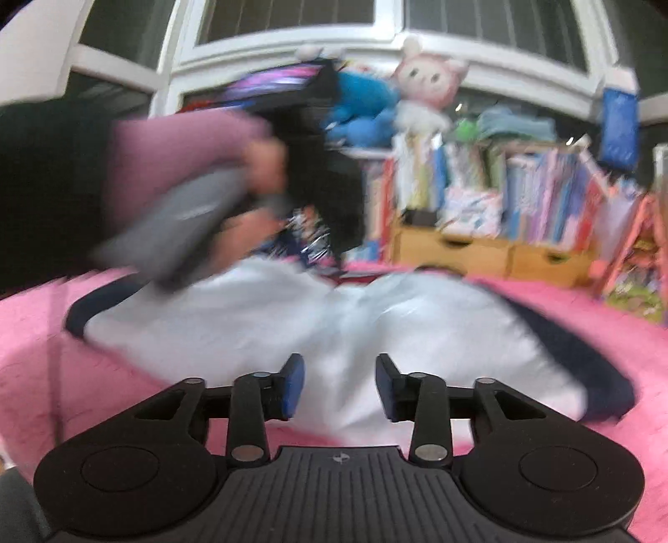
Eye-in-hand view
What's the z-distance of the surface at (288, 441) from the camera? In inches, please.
6.3 in.
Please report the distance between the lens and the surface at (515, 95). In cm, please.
63.0 cm.
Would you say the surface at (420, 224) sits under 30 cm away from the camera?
No.
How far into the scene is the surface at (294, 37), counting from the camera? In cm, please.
64.8 cm.
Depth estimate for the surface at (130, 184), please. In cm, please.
9.6 cm.
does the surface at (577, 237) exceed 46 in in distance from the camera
No.
